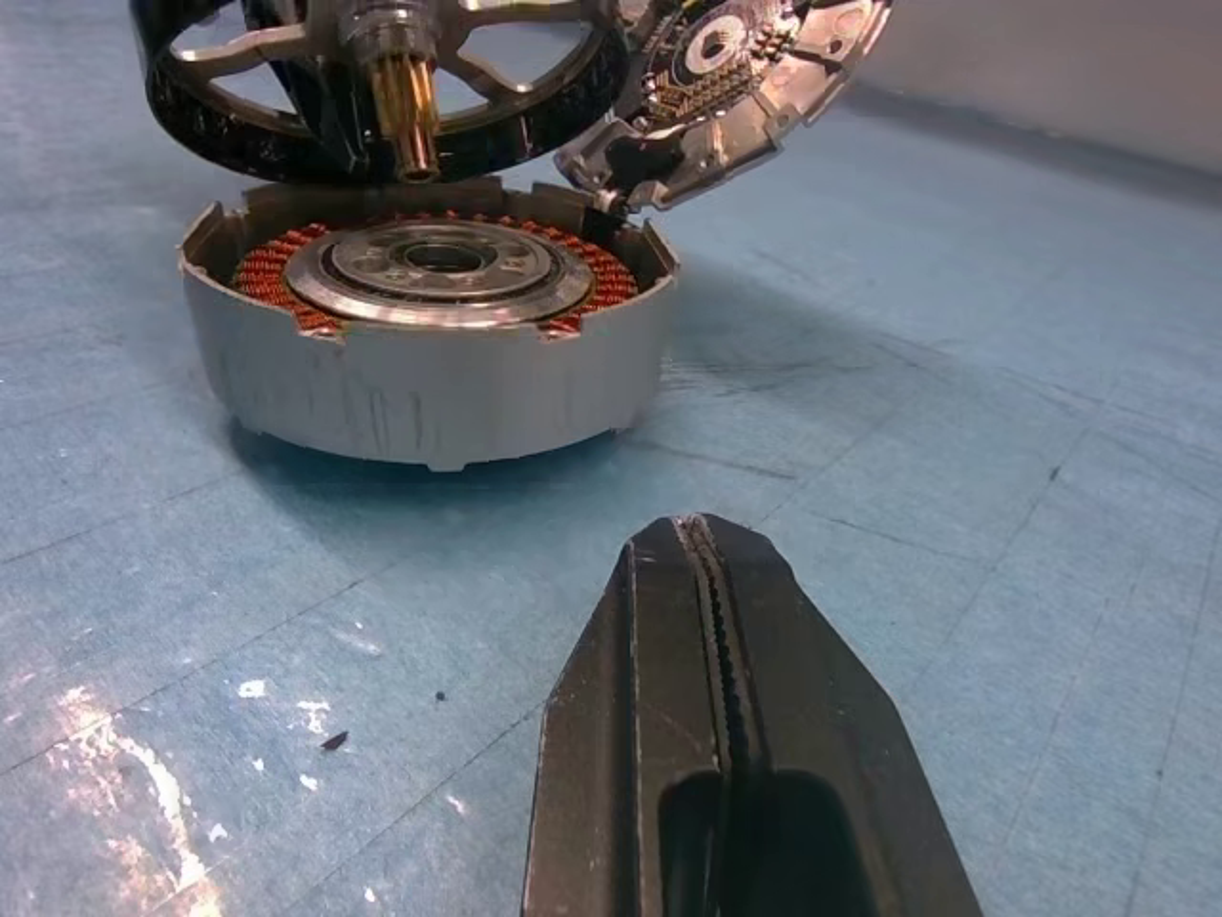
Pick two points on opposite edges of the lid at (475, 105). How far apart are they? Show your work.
True size ≈ 13.4 cm
Edges: (149, 105), (827, 105)
Size in pixels = 827 − 149 = 678 px
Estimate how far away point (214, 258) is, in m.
0.146
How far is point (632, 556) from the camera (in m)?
0.085
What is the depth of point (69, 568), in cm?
11.6
